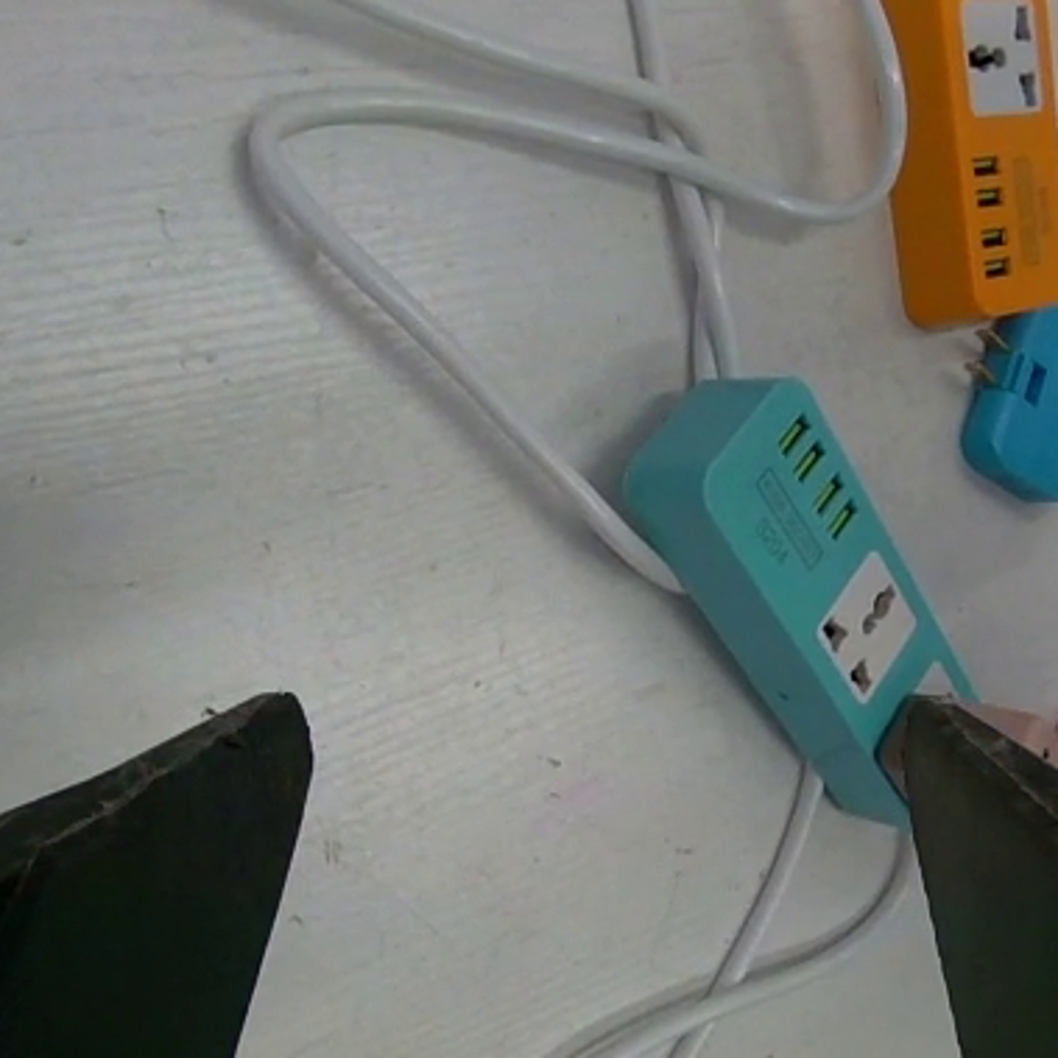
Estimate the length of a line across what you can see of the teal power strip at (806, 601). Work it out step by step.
Actual span ~ 5.6 cm
Endpoints: (733, 654), (889, 542)
Span in pixels = sqrt((889 - 733)**2 + (654 - 542)**2) = 192 px
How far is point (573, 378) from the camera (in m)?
0.307
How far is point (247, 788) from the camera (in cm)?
12.9
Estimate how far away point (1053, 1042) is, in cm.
9.6
